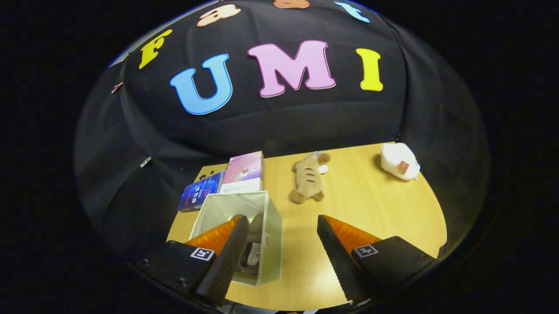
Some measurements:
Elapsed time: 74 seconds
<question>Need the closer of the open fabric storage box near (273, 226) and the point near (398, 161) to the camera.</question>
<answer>The open fabric storage box.</answer>
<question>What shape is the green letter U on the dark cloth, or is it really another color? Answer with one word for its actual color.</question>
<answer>Blue</answer>
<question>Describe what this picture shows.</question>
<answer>A two-fingered gripper reaches over a light wooden table holding an open bin, some boxes and a few small items, with colorful letters on a black cloth behind it.</answer>
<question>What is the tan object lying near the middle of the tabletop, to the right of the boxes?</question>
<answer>It looks like a small tan plush toy with darker stripes.</answer>
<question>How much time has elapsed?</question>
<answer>74 seconds have elapsed.</answer>
